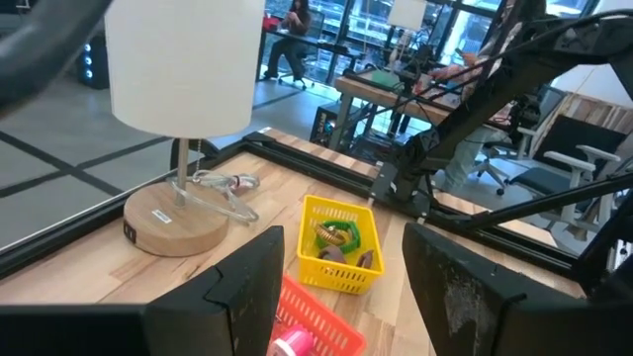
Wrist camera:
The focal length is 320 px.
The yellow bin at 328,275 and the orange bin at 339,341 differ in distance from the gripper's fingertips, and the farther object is the yellow bin.
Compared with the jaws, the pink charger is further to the left in the image.
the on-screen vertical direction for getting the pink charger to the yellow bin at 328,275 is up
